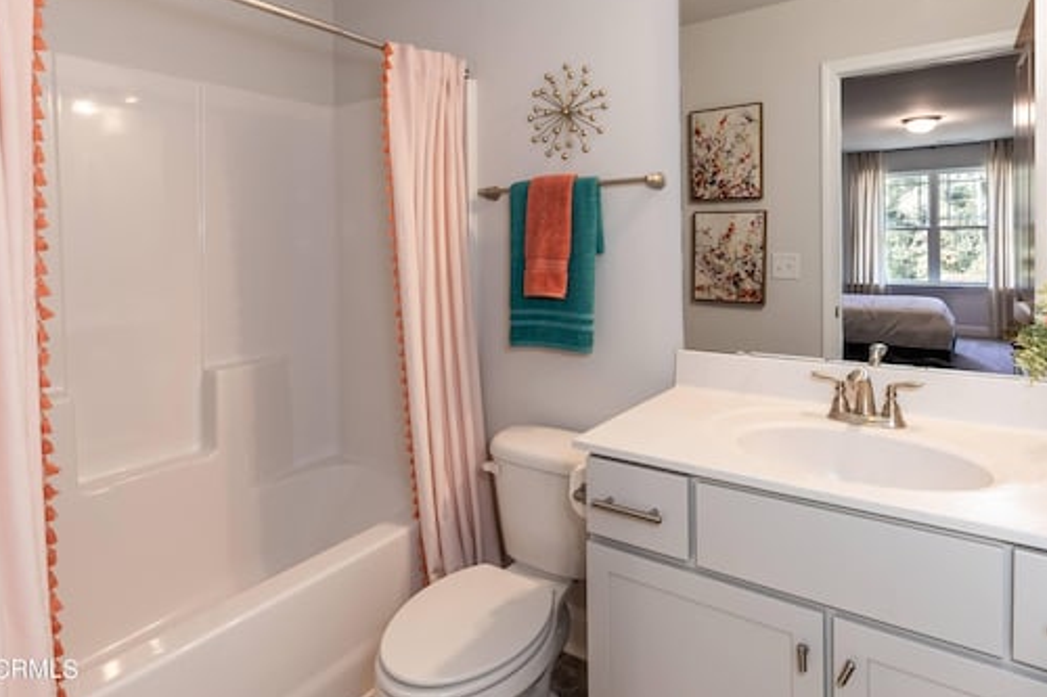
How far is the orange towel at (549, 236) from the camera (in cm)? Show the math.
Edges: (552, 175), (544, 299)
Actual size ≈ 37.3 cm
Size in pixels = √((552 − 544)² + (299 − 175)²) = 124 px
Focal length ≈ 630 px
Depth = focal length × actual size ÷ size in pixels = 630 × 37.3 ÷ 124 = 189.5 cm
